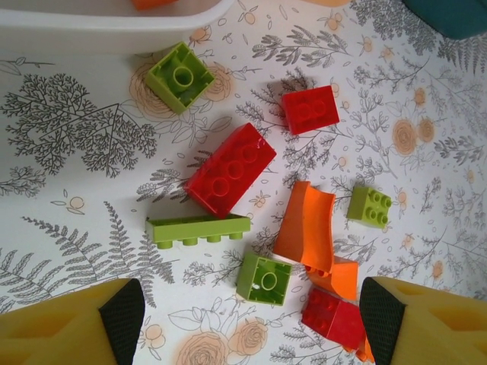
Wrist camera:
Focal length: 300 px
Compute the left/right, up/down and forward/back components of the move to the square green brick seen at x=180, y=76, in the hand frame. Report lengths in inches. Number only. Positive means left and down and forward.
Answer:
(+1.8, -2.0, +5.3)
fingers to the white tub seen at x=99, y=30 how far
Report lengths in inches. Number only.
Answer:
5.2
With a tolerance of 1.2 in, is the gripper pointed at the long red brick seen at x=230, y=169?
Answer:
Yes.
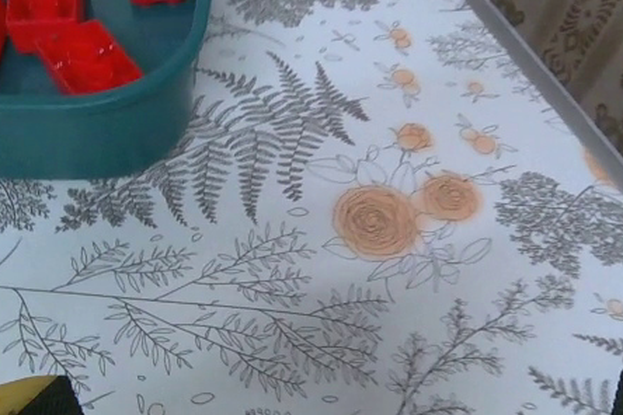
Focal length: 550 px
Compute the left/right, up/down and forward/back components of the move to the teal tub seen at x=44, y=128, in the hand frame. Report lengths in inches. Number only. Count left and down and forward as positive.
Answer:
(+4.2, -0.4, +4.7)
